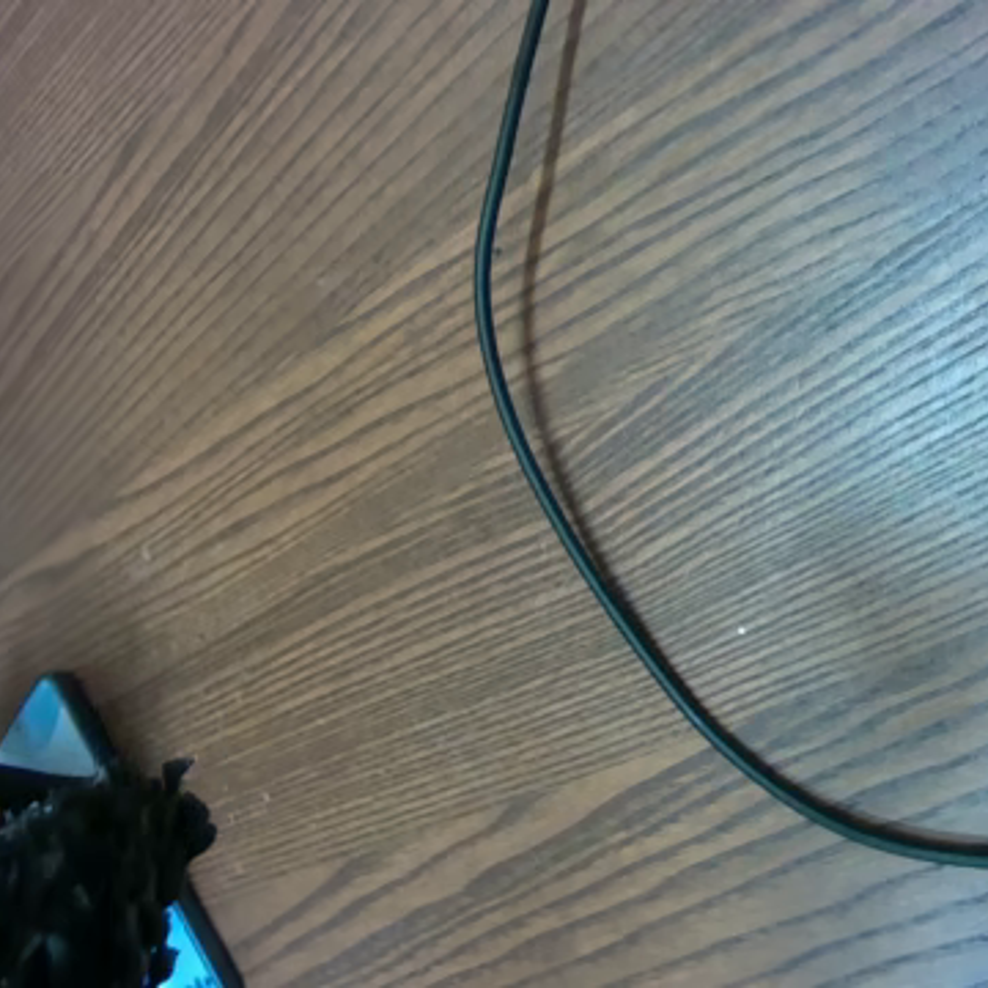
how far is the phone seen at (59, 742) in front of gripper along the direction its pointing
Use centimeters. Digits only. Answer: 21.2
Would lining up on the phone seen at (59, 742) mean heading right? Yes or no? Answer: No
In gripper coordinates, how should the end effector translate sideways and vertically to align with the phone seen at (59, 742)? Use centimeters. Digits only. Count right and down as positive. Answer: -22.9, 17.3
